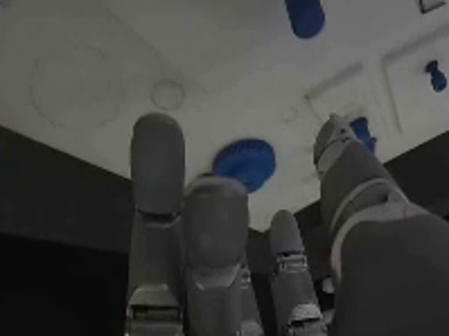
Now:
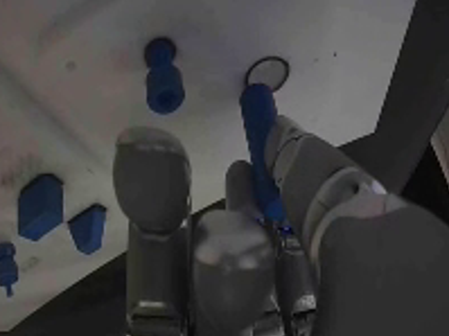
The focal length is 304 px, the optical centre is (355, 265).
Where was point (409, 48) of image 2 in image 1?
out of view
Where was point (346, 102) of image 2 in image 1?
out of view
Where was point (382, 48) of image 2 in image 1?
out of view
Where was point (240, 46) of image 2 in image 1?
out of view
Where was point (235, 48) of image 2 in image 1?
out of view
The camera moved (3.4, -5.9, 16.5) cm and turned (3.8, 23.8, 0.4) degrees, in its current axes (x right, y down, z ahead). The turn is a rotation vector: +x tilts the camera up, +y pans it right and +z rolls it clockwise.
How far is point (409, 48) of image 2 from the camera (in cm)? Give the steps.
Same point in image 1: out of view, so can't triangulate
Depth ≈ 17.1 cm
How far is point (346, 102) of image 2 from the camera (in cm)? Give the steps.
Same point in image 1: out of view, so can't triangulate
Depth ≈ 19.2 cm
